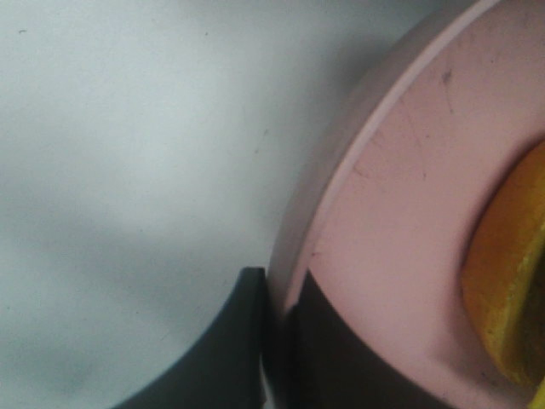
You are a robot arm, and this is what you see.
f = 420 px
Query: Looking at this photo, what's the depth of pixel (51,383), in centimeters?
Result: It's about 20.0 centimeters away.
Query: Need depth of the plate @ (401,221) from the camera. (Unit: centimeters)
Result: It's 11.6 centimeters away.
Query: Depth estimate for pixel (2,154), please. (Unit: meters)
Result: Depth: 0.164 meters.
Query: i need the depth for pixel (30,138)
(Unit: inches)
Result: About 6.6 inches from the camera.
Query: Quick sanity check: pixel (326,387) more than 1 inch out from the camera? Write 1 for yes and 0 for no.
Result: 1
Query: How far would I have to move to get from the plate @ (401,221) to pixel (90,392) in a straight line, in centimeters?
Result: Estimated: 17.9 centimeters.
